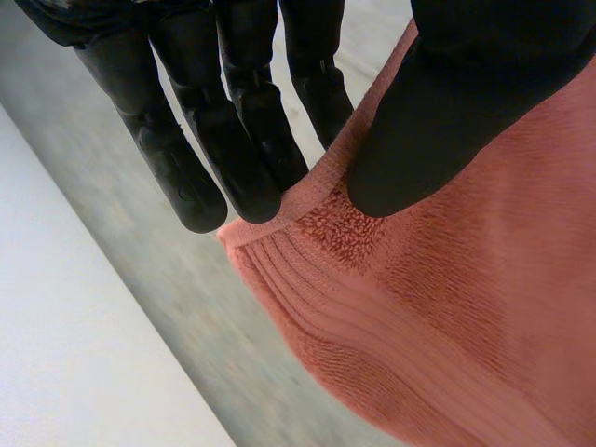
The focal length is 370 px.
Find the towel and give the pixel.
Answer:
(467, 308)

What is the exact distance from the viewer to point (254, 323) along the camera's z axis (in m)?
0.574

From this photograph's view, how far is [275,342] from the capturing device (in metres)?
0.553

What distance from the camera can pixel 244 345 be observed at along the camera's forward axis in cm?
57.5

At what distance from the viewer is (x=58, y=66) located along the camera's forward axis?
90.0 centimetres

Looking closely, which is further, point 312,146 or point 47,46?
point 47,46

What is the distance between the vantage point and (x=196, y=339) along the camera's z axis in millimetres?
612

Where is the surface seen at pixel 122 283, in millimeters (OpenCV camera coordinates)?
(-335, 108, 692)

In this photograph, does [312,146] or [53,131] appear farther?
[53,131]

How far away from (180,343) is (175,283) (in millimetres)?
104

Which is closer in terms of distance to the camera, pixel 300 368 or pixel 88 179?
pixel 300 368

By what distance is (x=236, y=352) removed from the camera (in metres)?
0.580

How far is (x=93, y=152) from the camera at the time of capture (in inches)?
31.52

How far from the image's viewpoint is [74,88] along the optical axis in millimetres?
864

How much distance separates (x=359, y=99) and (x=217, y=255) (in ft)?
1.211

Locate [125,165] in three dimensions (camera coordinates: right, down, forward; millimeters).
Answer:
(-364, -129, 763)

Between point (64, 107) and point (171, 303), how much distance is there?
1.887 ft

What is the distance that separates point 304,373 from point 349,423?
8.7 cm
